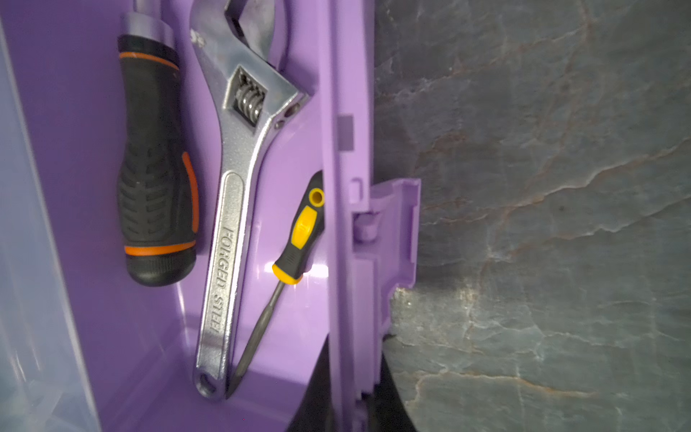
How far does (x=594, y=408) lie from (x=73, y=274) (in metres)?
0.252

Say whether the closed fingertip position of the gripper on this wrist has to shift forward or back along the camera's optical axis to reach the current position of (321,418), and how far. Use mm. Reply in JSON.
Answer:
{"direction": "back", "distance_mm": 33}

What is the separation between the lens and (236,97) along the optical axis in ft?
0.351

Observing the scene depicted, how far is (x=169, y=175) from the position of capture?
115 millimetres

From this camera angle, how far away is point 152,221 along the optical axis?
11.6 cm

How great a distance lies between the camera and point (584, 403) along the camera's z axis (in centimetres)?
11.8

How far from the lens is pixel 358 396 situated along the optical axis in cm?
6.7

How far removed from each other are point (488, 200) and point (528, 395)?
97mm

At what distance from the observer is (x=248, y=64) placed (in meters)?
0.102

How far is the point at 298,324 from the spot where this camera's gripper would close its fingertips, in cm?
4.5

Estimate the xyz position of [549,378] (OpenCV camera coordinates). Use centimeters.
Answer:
(10.0, 7.8, 12.0)

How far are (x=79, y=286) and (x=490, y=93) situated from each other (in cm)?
20.3

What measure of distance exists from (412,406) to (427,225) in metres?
0.102

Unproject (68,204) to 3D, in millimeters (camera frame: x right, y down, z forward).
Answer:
(-123, -2, 107)

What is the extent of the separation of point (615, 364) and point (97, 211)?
0.821 ft

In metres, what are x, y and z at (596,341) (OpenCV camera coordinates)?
(0.115, 0.056, 0.111)

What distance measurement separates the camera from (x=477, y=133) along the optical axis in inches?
4.25

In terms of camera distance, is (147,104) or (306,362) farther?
(306,362)

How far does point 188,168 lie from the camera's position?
0.124 meters

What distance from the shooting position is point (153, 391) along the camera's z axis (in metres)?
0.143

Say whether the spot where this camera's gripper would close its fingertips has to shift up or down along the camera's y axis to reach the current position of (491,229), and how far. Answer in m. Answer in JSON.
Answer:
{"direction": "up", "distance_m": 0.042}

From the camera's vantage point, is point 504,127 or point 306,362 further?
point 306,362

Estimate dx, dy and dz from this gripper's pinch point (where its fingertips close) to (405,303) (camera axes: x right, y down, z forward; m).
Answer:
(0.031, -0.004, 0.036)

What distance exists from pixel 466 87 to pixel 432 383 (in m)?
0.143
